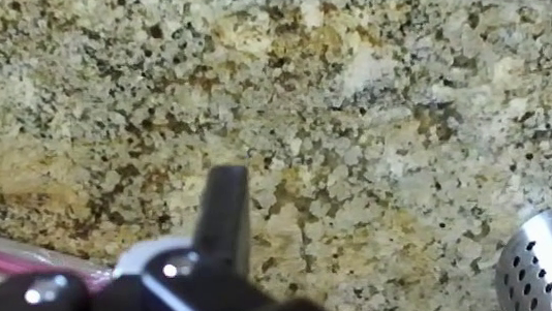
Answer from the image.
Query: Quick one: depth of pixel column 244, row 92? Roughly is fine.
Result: 487 mm
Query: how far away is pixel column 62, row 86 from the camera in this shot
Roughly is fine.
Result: 493 mm
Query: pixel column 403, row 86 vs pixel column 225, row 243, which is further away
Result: pixel column 403, row 86
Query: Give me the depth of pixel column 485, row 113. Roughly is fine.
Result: 484 mm
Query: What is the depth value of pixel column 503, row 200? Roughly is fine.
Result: 512 mm
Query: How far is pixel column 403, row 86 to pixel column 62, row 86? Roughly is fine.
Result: 218 mm
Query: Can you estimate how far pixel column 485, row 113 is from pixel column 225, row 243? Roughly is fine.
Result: 388 mm
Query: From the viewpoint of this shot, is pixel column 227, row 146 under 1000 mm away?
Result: yes
